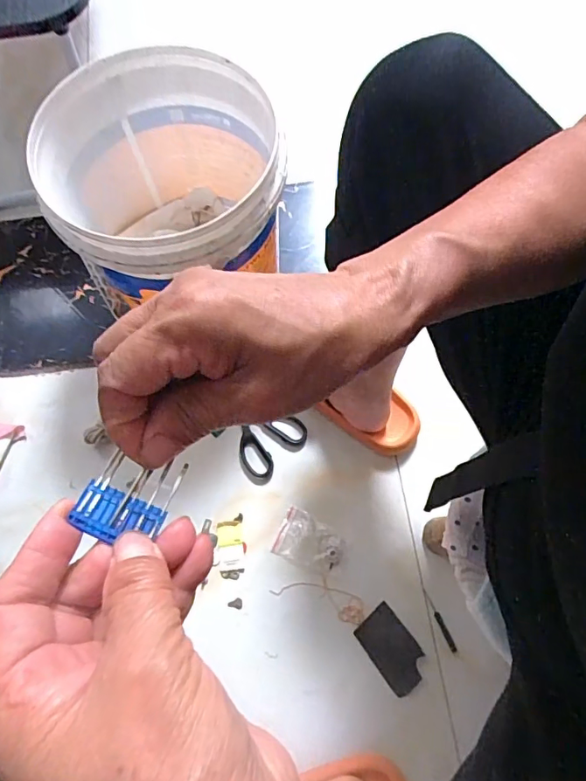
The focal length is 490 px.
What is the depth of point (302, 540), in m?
0.617
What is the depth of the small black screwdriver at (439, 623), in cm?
59.1
